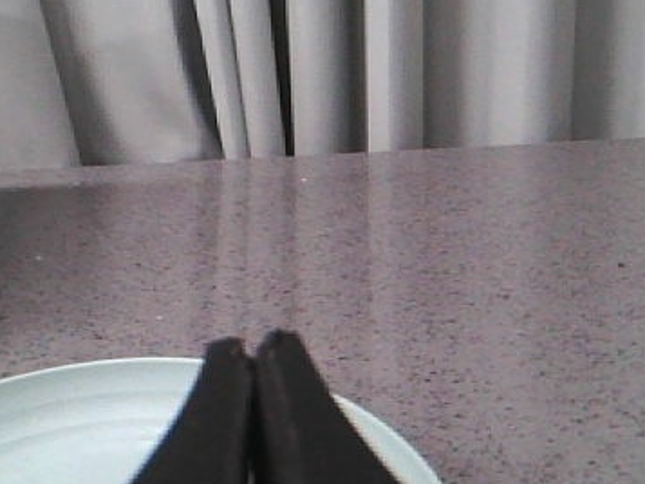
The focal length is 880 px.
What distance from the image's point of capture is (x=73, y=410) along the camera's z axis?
316 mm

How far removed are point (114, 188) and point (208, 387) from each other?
0.527m

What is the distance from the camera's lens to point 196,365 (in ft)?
1.039

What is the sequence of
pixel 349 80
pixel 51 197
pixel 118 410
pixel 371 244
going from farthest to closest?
1. pixel 349 80
2. pixel 51 197
3. pixel 371 244
4. pixel 118 410

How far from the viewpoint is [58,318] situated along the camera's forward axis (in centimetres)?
41.6

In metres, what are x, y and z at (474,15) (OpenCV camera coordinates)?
(0.118, -0.176, 0.683)

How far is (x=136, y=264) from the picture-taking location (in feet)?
1.560

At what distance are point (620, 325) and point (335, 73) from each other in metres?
0.338

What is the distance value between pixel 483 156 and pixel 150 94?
0.843ft

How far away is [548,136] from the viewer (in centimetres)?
69.5

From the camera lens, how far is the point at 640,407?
0.335 m

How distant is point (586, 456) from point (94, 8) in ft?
1.630

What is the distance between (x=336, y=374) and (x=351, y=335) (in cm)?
3.5

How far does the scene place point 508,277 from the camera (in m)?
0.445

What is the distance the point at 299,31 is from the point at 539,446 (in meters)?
0.417

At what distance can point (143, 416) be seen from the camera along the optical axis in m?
0.317

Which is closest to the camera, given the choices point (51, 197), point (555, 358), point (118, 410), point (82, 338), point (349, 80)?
point (118, 410)

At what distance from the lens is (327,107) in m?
0.674

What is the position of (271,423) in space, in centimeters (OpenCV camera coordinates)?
(-0.5, 1.8, 9.1)

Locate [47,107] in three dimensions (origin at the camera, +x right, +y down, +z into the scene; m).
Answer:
(-0.208, -0.101, 0.652)

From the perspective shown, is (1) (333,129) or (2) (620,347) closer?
(2) (620,347)

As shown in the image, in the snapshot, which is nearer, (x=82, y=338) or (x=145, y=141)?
(x=82, y=338)

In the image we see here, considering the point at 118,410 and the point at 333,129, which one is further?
the point at 333,129
